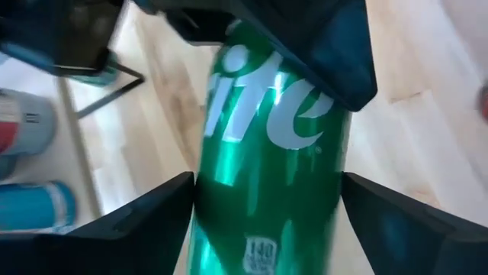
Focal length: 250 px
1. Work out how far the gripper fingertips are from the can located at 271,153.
3.4 centimeters.
